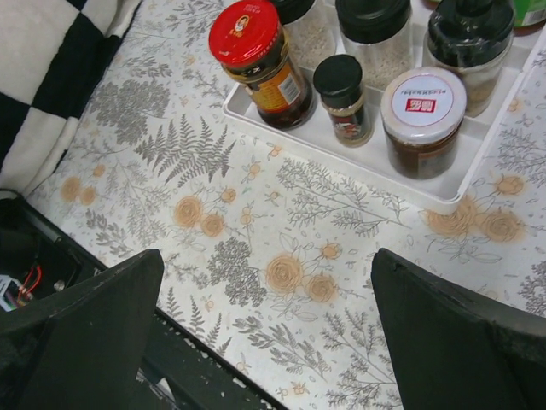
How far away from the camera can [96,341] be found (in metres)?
0.09

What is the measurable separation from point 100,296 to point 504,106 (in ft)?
1.13

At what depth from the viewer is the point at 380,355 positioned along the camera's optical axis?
0.33 meters

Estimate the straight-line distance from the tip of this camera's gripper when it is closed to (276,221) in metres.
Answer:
0.26

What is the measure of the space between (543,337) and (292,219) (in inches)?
13.50

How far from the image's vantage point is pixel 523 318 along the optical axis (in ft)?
0.26

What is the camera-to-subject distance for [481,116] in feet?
1.17

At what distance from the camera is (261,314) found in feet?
1.25

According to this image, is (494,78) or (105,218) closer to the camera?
(494,78)

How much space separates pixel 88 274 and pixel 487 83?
0.49 metres

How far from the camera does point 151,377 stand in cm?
40.3

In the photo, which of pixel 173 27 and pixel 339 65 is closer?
pixel 339 65

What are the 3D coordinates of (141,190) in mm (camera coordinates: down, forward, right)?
(-19, 487, -175)

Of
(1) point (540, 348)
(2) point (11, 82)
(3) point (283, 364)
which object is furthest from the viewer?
(2) point (11, 82)

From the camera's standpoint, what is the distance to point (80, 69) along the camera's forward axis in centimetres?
55.0

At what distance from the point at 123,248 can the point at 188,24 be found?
1.114ft

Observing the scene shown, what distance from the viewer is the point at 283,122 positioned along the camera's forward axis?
40.7 centimetres

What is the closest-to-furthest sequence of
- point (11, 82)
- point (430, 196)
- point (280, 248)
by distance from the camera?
point (430, 196)
point (280, 248)
point (11, 82)

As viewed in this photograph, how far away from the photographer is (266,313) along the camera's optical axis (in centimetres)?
38.0

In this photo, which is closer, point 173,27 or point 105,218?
point 105,218

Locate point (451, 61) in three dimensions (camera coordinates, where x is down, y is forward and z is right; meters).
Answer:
(-0.111, 0.286, 0.138)

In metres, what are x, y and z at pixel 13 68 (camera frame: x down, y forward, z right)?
(-0.178, 0.474, -0.340)

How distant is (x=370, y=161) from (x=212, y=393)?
289 mm

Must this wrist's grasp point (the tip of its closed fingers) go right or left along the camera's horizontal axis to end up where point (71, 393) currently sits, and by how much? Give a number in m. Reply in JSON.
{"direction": "left", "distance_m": 0.042}

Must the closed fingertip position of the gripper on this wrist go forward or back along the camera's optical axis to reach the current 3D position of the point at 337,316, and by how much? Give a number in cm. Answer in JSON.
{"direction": "forward", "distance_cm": 20.6}

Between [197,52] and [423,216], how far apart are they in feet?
1.24

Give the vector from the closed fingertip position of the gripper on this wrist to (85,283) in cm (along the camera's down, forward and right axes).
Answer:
(0.2, -4.5, -5.1)
